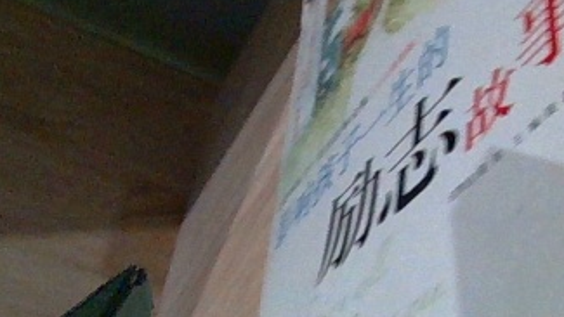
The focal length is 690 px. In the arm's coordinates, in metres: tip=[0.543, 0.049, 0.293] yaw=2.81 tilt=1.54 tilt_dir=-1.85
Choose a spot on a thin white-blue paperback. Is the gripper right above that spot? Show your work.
Thin white-blue paperback: pixel (511, 113)
Going straight down, the gripper lands at: (453, 302)
Gap right in the image ≈ 0.023 m
Gap up in the image ≈ 0.019 m
Image right, in the arm's axes = (cos(yaw), sin(yaw)) = (cos(2.81), sin(2.81)) = (-0.946, 0.326)
Image up, in the arm's axes = (-sin(yaw), cos(yaw)) = (-0.326, -0.946)
Move = gap right · image right + gap up · image up = 0.023 · (-0.946, 0.326) + 0.019 · (-0.326, -0.946) = (-0.028, -0.010) m
Target = tip + move = (0.543, 0.049) + (-0.028, -0.010) = (0.515, 0.039) m
Distance to move = √((-0.028)² + (-0.010)²) = 0.030 m
Lined up (within 0.02 m)? 0.030 ≥ 0.02, so no
